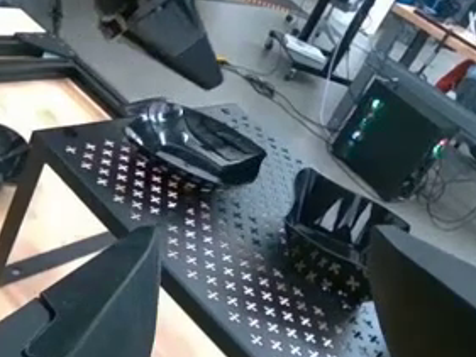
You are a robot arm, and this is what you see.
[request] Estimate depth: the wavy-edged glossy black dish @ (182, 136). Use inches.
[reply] 14.5
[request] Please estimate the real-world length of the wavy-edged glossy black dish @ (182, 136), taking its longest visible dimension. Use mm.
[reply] 98
